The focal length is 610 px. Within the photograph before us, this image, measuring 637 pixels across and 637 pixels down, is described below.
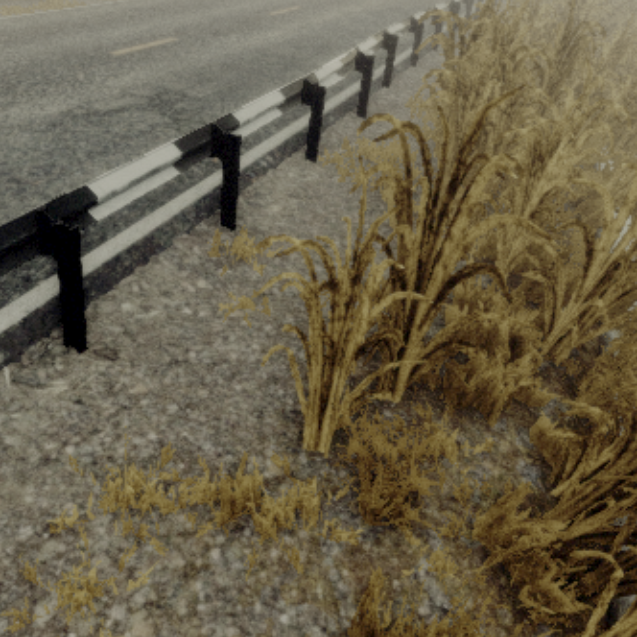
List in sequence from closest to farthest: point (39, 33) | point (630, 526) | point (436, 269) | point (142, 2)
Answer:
point (630, 526), point (436, 269), point (39, 33), point (142, 2)

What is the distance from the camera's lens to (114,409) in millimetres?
3689

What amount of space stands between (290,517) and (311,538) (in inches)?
5.9

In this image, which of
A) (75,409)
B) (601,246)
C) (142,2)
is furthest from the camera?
(142,2)

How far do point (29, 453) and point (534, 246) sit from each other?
4.37 meters

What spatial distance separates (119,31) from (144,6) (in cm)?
328

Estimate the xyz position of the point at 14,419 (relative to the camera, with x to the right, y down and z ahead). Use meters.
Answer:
(-1.71, 0.54, 3.51)

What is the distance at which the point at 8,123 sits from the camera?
6.31 metres

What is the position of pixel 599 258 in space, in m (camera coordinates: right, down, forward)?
(1.88, -0.43, 4.19)

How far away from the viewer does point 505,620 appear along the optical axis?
3.08 metres

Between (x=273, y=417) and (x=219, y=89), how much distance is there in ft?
19.9

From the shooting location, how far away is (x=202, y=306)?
181 inches

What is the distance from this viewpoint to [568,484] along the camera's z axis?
10.9ft

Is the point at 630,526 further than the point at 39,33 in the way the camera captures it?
No

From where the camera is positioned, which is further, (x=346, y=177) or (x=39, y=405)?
(x=346, y=177)

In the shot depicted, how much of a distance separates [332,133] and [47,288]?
15.7ft

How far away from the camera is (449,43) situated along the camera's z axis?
22.5 feet

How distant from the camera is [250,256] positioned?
5115 mm

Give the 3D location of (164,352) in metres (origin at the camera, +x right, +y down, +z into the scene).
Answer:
(-1.04, 0.20, 4.14)

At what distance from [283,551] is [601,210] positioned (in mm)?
5395

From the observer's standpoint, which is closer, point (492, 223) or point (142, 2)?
point (492, 223)

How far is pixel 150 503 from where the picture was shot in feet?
10.6

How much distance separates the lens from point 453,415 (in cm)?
403
